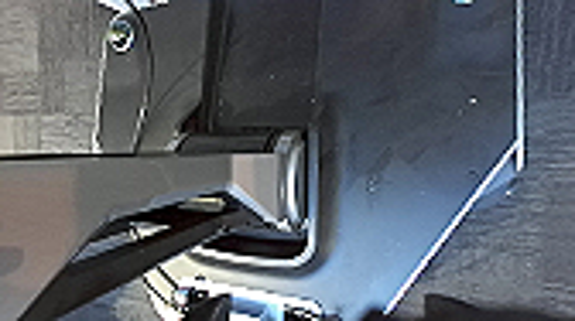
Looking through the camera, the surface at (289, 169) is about 13.2 inches away.
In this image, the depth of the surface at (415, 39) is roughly 14.8 inches.
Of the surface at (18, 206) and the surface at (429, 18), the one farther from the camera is the surface at (429, 18).
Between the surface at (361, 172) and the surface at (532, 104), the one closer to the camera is the surface at (361, 172).
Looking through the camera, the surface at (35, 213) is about 4.8 inches away.
